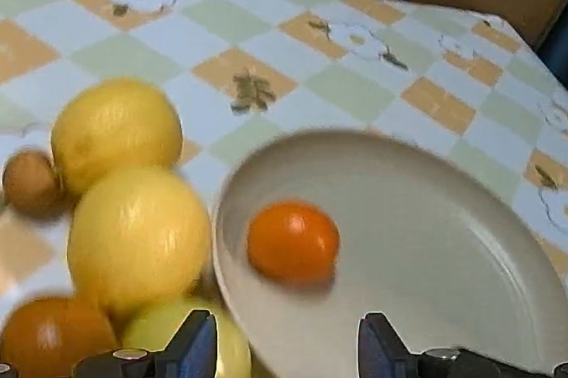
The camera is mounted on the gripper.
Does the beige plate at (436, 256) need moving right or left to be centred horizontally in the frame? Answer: left
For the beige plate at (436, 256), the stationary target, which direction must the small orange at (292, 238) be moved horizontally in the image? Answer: right
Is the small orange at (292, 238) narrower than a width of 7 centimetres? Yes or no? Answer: Yes.
